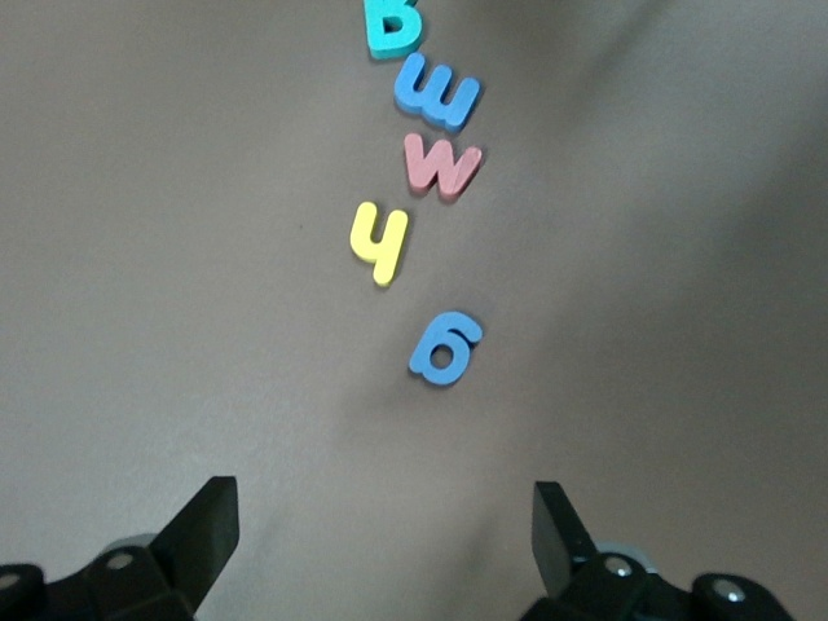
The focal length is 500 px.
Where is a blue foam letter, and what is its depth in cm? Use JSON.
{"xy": [453, 330], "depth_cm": 22.6}
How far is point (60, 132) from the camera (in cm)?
23.9
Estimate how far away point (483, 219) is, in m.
0.230
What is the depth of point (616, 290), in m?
0.227
